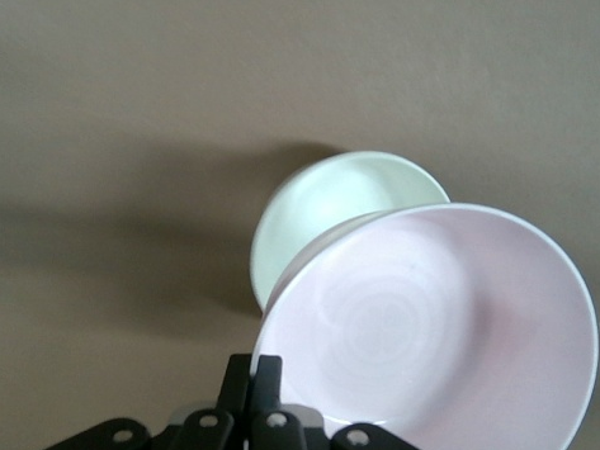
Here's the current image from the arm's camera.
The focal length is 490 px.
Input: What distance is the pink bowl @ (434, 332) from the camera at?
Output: Roughly 20.4 centimetres.
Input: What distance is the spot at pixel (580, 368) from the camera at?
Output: Roughly 18.7 centimetres.
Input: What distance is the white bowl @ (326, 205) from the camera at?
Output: Roughly 28.1 centimetres.
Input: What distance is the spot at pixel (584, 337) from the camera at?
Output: Roughly 18.4 centimetres.
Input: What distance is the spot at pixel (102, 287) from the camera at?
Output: Roughly 28.5 centimetres.
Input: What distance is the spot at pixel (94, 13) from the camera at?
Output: Roughly 24.3 centimetres.
